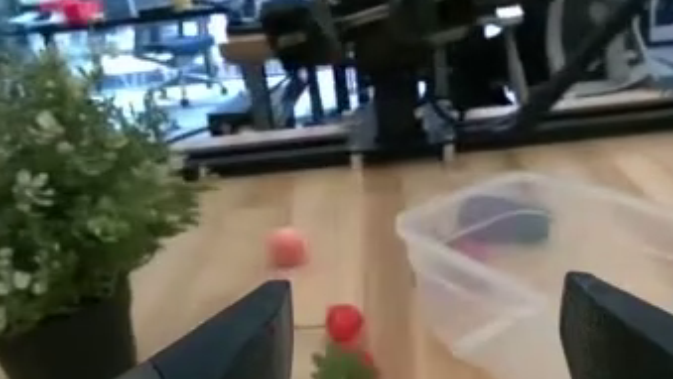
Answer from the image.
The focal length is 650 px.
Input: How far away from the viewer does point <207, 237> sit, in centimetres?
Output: 61.5 cm
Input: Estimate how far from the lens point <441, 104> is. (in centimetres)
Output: 75.0 cm
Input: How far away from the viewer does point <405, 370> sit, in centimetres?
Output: 38.9 cm
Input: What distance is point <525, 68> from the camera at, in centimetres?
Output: 234.6 cm
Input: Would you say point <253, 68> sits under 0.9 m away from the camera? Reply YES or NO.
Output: NO
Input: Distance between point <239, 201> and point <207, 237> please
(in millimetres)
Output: 82 mm
